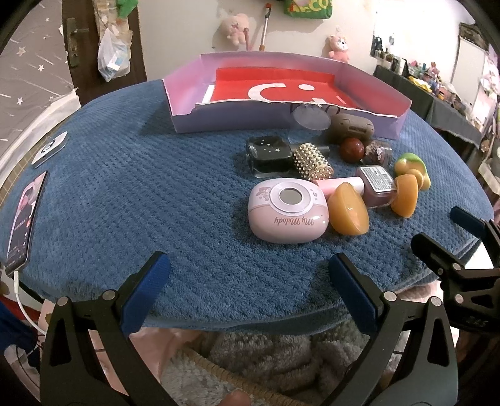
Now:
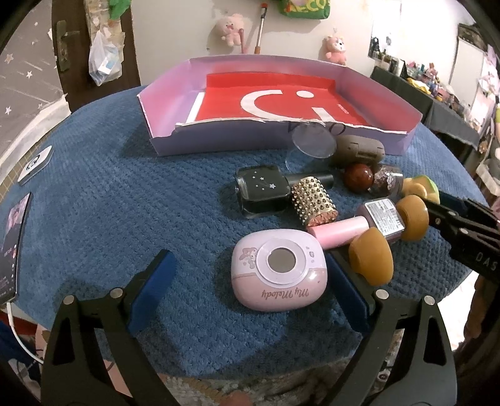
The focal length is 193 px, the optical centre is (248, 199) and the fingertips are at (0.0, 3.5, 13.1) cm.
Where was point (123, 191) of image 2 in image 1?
[145, 161]
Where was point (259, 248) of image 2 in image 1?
[272, 187]
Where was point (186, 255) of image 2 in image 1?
[203, 205]
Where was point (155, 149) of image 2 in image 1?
[174, 127]
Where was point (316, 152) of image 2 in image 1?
[314, 126]
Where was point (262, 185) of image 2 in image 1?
[268, 149]
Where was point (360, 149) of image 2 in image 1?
[351, 124]
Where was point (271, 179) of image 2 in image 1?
[276, 145]
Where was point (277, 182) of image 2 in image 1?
[281, 148]
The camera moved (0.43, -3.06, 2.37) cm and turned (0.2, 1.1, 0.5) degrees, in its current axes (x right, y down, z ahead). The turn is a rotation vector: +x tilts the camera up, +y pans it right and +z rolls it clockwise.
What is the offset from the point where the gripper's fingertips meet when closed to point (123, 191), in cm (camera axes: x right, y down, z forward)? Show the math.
In image 1: (145, 161)
Lens distortion: too large to triangulate
Depth by eye ~ 14.8 cm
Right of the camera ~ -11.2 cm
Down from the camera ~ -0.7 cm
From the fingertips = (right, down, depth) - fingertips = (-11.2, -0.7, 14.8) - (0.0, 3.5, 13.1) = (-11.2, -4.2, 1.7) cm
Would the fingertips close on that exact spot? no
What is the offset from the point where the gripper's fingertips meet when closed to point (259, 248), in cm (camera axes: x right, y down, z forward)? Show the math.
In image 1: (272, 187)
Lens distortion: small
Corrected for the turn = (272, 187) rotated by (-0.2, -1.1, -0.5) degrees = (268, 188)
Parallax in y = 188 - 248 = -60 px
Pixels from centre = 188 - 199 = -11 px
Depth = (focal length * move down - pixels from centre * move ahead) / parallax = (193 * (-3.06) - (-11) * 2.37) / (-60) = (-590.58 - (-26.07)) / (-60) = -564.51 / (-60) = 9.4 cm
Right of the camera = (x - centre x) * depth / focal length = (259 - 248) * 9.4 / 193 = 0.5 cm
Down from the camera = (y - centre y) * depth / focal length = (248 - 199) * 9.4 / 193 = 2.4 cm
From the fingertips = (right, down, depth) - fingertips = (0.5, 2.4, 9.4) - (0.0, 3.5, 13.1) = (0.5, -1.1, -3.7) cm
Would the fingertips close on that exact spot? no
